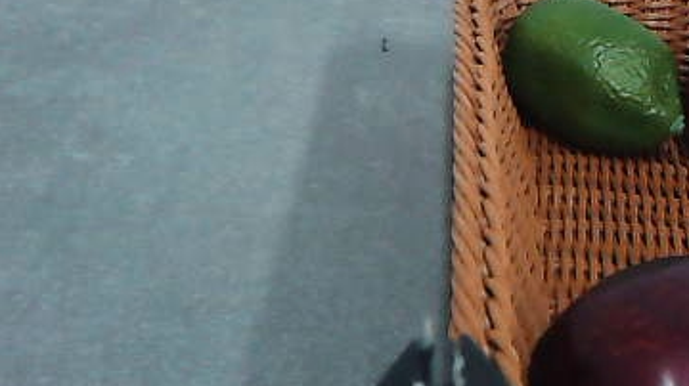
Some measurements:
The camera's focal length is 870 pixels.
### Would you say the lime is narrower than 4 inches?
yes

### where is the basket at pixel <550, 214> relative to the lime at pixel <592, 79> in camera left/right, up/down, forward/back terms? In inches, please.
left 0.7; down 2.1; back 0.5

